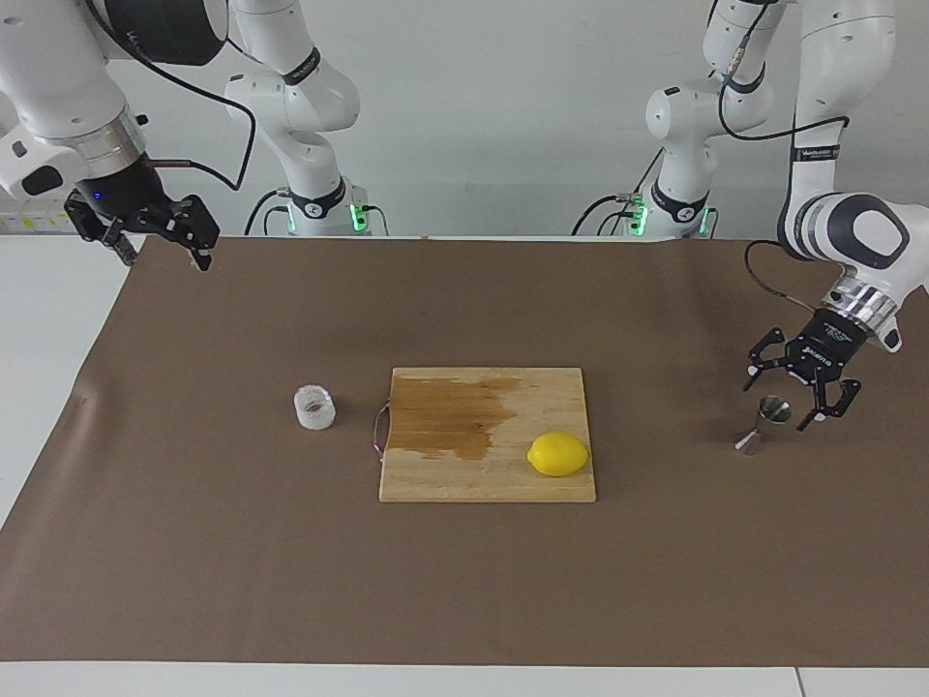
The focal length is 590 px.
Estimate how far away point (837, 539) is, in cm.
88.2
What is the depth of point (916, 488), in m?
0.933
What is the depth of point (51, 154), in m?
0.526
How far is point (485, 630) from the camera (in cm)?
80.4
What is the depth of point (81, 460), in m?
0.939
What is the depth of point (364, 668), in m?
0.775
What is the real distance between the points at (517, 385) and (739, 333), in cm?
43.5
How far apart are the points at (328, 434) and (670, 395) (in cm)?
58.1
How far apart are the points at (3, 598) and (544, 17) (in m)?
1.580
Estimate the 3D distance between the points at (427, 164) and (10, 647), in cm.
150.6
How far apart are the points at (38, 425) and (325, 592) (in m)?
0.574
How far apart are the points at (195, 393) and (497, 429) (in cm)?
52.2
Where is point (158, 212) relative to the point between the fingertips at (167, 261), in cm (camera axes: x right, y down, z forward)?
3.8, -4.0, -8.9
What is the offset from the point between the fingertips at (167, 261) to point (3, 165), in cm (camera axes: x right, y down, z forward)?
-3.9, -5.7, -19.8
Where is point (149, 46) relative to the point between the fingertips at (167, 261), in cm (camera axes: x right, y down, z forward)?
8.5, -16.7, -18.9
